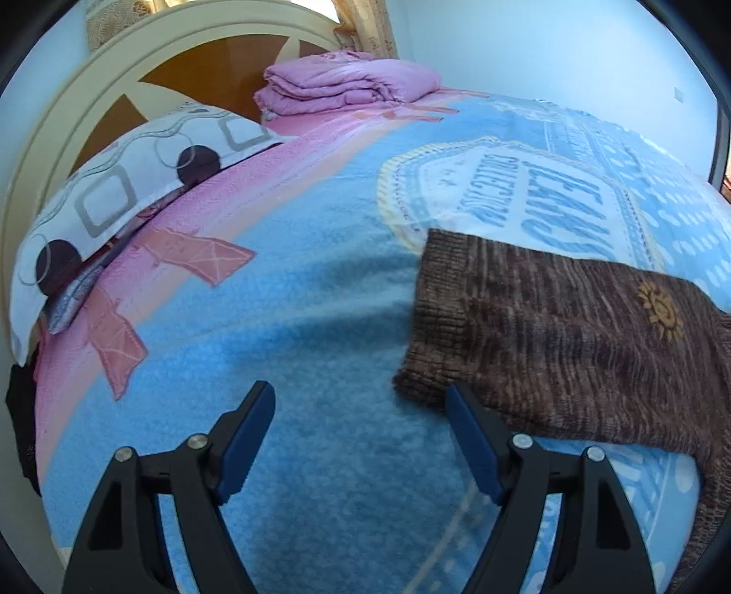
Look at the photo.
(1) Find a folded pink quilt and give the pixel. (Use 'absent' if it's out of view.)
Solution: <347, 82>
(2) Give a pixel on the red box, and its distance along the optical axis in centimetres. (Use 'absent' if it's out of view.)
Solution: absent
(3) How far away does the blue bedspread at <274, 320> sit from the point where this was shot? I need it in centimetres. Leave out the unit. (Use 'absent' if it's out of view.)
Solution: 16.0
